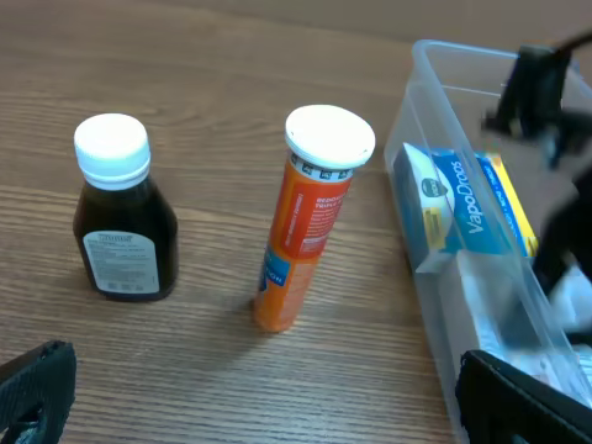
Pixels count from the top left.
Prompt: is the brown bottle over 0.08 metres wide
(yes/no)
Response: no

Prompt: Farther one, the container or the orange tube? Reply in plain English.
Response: It's the container.

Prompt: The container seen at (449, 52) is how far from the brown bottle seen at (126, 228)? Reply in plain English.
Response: It's about 0.277 metres.

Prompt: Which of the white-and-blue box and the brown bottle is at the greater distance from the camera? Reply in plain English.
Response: Looks like the white-and-blue box.

